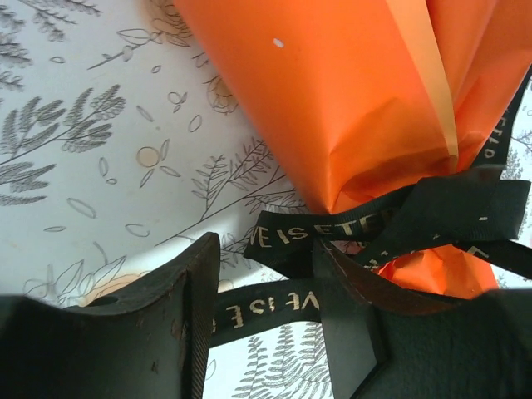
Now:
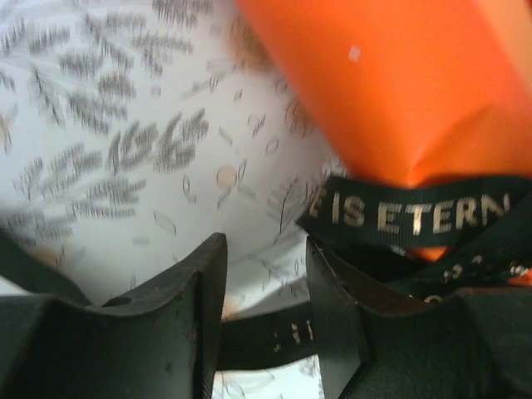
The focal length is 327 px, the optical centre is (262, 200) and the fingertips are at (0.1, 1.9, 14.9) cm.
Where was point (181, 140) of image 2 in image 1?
[94, 118]
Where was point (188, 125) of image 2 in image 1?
[101, 103]
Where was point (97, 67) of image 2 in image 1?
out of view
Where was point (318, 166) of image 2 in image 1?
[241, 144]
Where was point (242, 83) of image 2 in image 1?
[159, 57]
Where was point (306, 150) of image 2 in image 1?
[229, 129]
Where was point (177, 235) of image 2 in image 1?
[97, 220]
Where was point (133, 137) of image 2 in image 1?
[34, 115]
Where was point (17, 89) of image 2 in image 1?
out of view
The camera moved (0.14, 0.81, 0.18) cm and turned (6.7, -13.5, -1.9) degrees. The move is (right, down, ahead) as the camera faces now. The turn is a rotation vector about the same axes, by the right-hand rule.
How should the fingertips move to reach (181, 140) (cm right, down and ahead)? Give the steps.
Same point in image 1: (94, 118)
Lens distortion: small
Without the rotation = (94, 118) rotated by (-6.7, 13.5, 1.9) degrees = (187, 159)
Disparity in y = 159 - 140 = 19 px
Pixels from centre = 159 - 200 = -41 px
Depth = (focal length * move down - pixels from centre * move ahead) / disparity = (327 * 0.81 - (-41) * 0.18) / 19 = (264.87 - (-7.38)) / 19 = 272.25 / 19 = 14.3 cm
Right of the camera = (x - centre x) * depth / focal length = (181 - 262) * 14.3 / 327 = -3.5 cm
Down from the camera = (y - centre y) * depth / focal length = (140 - 200) * 14.3 / 327 = -2.6 cm
From the fingertips = (right, down, depth) - fingertips = (-3.5, -2.6, 14.3) - (0.1, 1.9, 14.9) = (-3.6, -4.5, -0.6) cm
Between the fingers? no
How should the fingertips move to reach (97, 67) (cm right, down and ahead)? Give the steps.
Same point in image 1: out of view, so can't triangulate
Estimated depth ~ 13.8 cm
Right of the camera ~ -7.1 cm
Down from the camera ~ -5.7 cm
From the fingertips = (right, down, depth) - fingertips = (-7.1, -5.7, 13.8) - (0.1, 1.9, 14.9) = (-7.2, -7.6, -1.1) cm
Between the fingers? no
